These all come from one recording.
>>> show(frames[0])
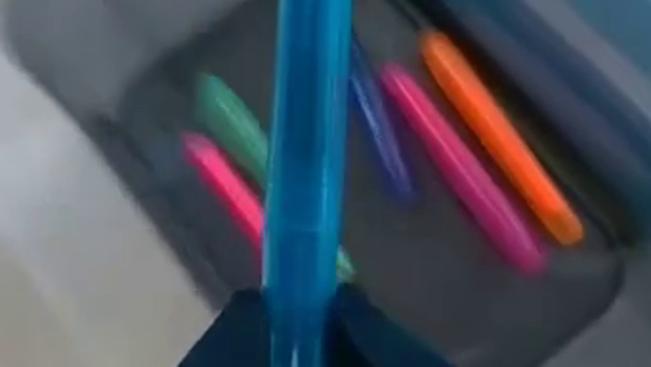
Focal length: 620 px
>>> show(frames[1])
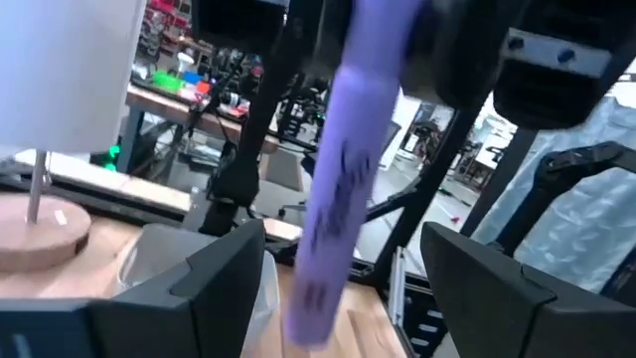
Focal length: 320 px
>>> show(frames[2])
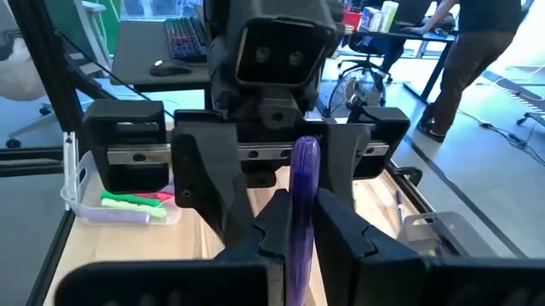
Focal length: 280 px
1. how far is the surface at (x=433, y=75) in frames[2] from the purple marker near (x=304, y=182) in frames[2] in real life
Approximately 367.8 centimeters.
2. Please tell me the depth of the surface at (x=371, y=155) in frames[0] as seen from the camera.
Roughly 22.9 centimeters from the viewpoint.
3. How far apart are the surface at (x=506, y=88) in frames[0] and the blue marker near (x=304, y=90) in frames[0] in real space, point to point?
It comes to 15.5 centimeters.
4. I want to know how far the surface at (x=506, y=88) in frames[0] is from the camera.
It's 23.4 centimeters away.
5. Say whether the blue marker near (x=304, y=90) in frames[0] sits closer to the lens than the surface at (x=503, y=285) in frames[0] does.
yes
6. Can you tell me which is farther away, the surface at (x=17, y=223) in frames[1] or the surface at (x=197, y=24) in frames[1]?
I think the surface at (x=17, y=223) in frames[1].
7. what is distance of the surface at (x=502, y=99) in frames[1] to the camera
Approximately 14.7 centimeters.
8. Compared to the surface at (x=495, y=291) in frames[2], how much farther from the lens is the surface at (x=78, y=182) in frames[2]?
By about 48.3 centimeters.
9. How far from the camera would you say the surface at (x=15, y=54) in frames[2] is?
It's roughly 129.0 centimeters from the lens.
